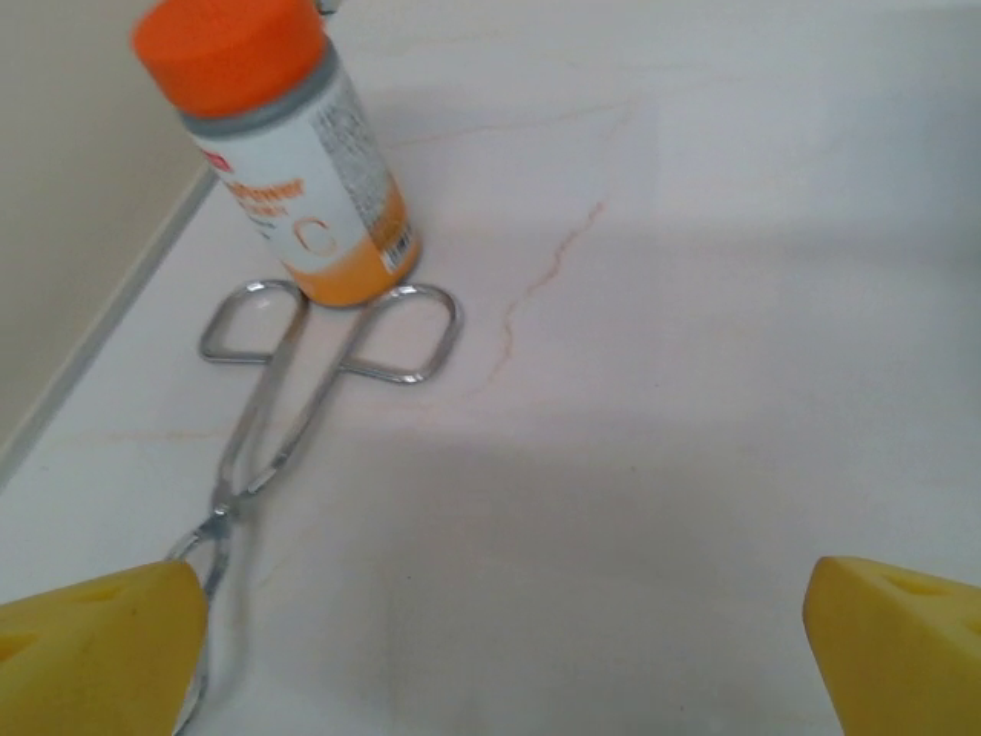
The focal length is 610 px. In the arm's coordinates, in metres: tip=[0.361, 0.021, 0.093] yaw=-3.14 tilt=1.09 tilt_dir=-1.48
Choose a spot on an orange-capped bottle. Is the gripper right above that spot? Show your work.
Orange-capped bottle: pixel (290, 161)
Going straight down, the gripper lands at: (553, 677)
Error right in the picture ≈ -0.068 m
Error up in the picture ≈ 0.138 m
Picture right, in the arm's axes = (cos(yaw), sin(yaw)) = (cos(-3.14), sin(-3.14)) = (-1.000, -0.002)
Picture up, in the arm's axes = (-sin(yaw), cos(yaw)) = (0.002, -1.000)
Move = error right × picture right + error up × picture up = -0.068 × (-1.000, -0.002) + 0.138 × (0.002, -1.000) = (0.068, -0.138) m
New position = tip + move = (0.361, 0.021) + (0.068, -0.138) = (0.429, -0.117) m
Length of the move = √(0.068² + (-0.138)²) = 0.154 m
Lined up (within 0.02 m)? 0.154 ≥ 0.02, so no
